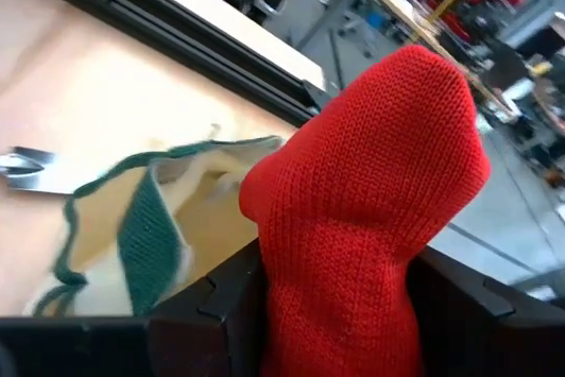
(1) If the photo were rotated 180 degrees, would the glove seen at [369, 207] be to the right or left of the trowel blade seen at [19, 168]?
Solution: left
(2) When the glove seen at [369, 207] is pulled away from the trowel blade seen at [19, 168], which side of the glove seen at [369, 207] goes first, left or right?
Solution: right
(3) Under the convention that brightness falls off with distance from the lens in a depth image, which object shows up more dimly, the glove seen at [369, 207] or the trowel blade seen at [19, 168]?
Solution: the trowel blade
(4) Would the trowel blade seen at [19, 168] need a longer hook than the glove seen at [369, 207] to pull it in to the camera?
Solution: yes
